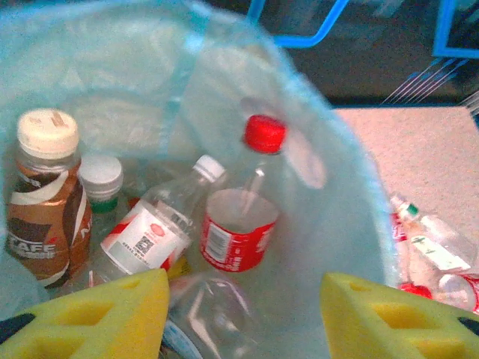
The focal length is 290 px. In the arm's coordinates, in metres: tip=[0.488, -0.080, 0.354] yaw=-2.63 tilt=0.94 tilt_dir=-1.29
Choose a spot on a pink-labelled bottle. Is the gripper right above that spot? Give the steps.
Pink-labelled bottle: pixel (242, 215)
Where the gripper would land: (193, 298)
Offset right in the image ≈ 0.037 m
Offset up in the image ≈ 0.066 m
Image right, in the arm's axes = (cos(yaw), sin(yaw)) = (cos(-2.63), sin(-2.63)) = (-0.872, -0.490)
Image up, in the arm's axes = (-sin(yaw), cos(yaw)) = (0.490, -0.872)
Move = offset right × image right + offset up × image up = 0.037 × (-0.872, -0.490) + 0.066 × (0.490, -0.872) = (0.000, -0.076) m
New position = tip + move = (0.488, -0.080) + (0.000, -0.076) = (0.488, -0.156) m
Length of the move = √(0.000² + (-0.076)²) = 0.076 m
Lined up (within 0.02 m)? 0.076 ≥ 0.02, so no
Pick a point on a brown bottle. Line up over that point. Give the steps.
Brown bottle: pixel (49, 216)
Where the gripper would land: (193, 298)
Offset right in the image ≈ -0.102 m
Offset up in the image ≈ 0.051 m
Image right, in the arm's axes = (cos(yaw), sin(yaw)) = (cos(-2.63), sin(-2.63)) = (-0.872, -0.490)
Image up, in the arm's axes = (-sin(yaw), cos(yaw)) = (0.490, -0.872)
Move = offset right × image right + offset up × image up = -0.102 × (-0.872, -0.490) + 0.051 × (0.490, -0.872) = (0.114, 0.006) m
New position = tip + move = (0.488, -0.080) + (0.114, 0.006) = (0.602, -0.074) m
Length of the move = √(0.114² + 0.006²) = 0.114 m
Lined up already (within 0.02 m)? 0.114 ≥ 0.02, so no
